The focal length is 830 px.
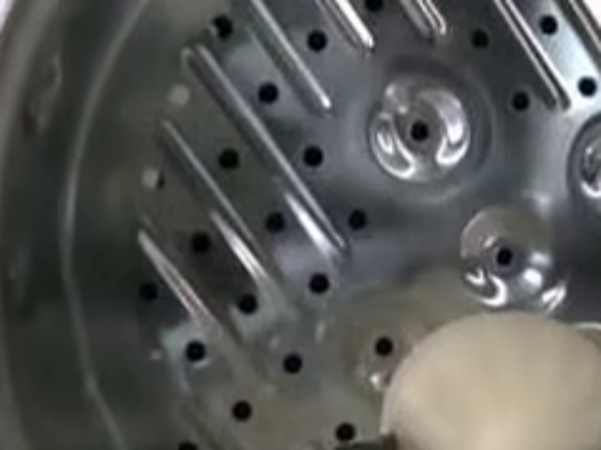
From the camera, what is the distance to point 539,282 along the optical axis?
0.277 m

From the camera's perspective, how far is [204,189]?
277 millimetres

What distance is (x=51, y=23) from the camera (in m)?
0.216

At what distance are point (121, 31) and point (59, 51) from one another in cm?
3.7

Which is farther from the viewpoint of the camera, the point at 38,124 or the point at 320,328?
the point at 320,328

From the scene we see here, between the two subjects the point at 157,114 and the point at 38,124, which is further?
the point at 157,114

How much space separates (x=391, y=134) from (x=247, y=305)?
74mm

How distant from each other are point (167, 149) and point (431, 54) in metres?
0.090

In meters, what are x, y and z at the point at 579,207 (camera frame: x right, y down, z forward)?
(0.097, -0.006, 0.275)

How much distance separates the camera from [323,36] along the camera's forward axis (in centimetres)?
27.2

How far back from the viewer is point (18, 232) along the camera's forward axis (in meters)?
0.228

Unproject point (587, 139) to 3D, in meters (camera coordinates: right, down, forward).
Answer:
(0.099, -0.030, 0.273)

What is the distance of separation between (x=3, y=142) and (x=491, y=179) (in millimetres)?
147

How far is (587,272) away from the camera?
27.7cm

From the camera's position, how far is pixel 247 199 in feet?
0.907

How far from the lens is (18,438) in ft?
0.715
